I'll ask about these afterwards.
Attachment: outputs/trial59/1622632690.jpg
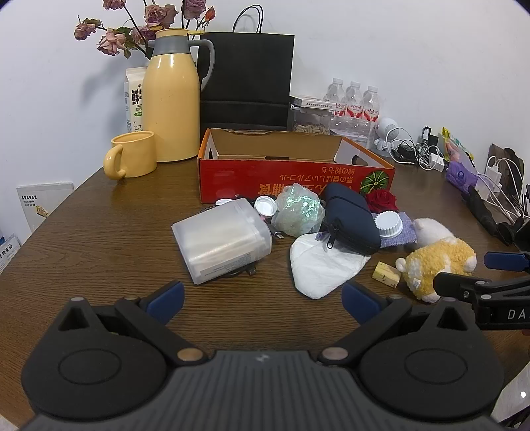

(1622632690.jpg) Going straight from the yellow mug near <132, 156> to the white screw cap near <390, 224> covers 45 cm.
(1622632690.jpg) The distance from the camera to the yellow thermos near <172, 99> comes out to 45 cm.
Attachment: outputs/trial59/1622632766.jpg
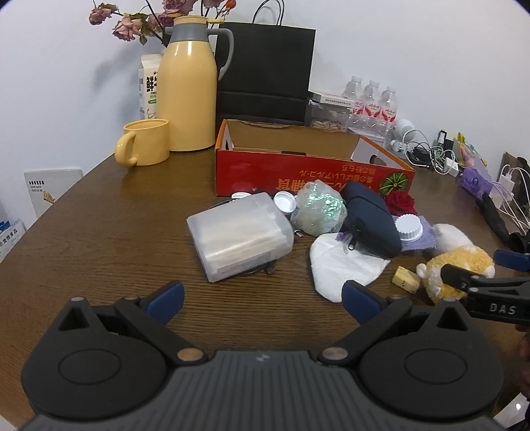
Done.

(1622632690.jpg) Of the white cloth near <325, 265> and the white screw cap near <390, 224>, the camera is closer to the white cloth.
